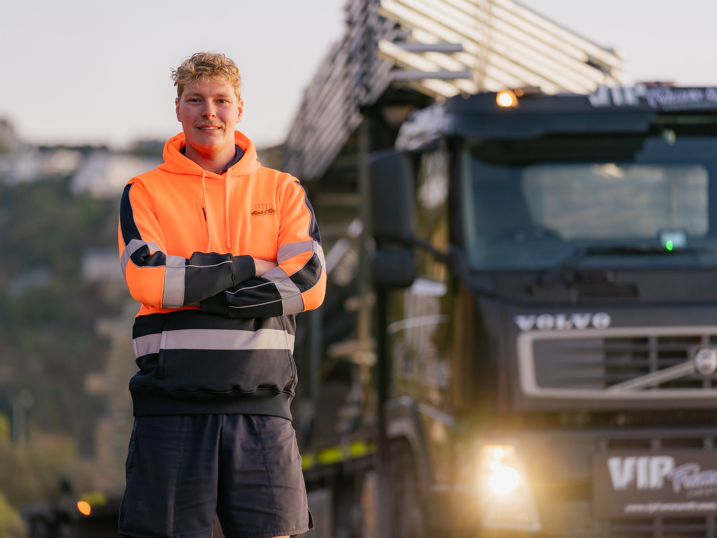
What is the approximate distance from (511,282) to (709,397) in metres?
1.09

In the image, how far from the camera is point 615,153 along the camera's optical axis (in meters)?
9.72

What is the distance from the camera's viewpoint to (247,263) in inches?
189

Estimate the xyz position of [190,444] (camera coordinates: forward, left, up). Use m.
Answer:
(4.58, 0.41, -0.42)

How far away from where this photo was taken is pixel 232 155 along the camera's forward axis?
5032 mm

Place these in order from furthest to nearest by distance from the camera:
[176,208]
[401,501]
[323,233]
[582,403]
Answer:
[323,233] > [401,501] > [582,403] > [176,208]

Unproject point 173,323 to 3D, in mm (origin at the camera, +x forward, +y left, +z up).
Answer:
(4676, 455, -133)

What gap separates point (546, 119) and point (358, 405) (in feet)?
19.7

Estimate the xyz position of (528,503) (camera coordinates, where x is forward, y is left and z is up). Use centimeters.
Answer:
(897, -80, -111)

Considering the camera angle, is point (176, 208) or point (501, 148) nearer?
point (176, 208)

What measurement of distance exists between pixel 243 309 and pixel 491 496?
4608 mm

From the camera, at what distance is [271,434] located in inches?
185

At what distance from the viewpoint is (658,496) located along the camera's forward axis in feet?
29.4

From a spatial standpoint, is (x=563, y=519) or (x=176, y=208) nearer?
(x=176, y=208)

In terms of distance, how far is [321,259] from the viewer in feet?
16.5

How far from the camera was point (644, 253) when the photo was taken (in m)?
9.30

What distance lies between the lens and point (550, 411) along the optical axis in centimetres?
902

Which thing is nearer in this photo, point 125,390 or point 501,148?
point 501,148

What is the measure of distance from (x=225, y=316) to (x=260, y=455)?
1.16 feet

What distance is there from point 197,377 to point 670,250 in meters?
5.17

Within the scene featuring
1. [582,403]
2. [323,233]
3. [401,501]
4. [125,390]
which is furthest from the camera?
[125,390]

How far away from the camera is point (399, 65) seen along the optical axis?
11.4 metres

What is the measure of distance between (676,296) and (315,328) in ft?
35.2
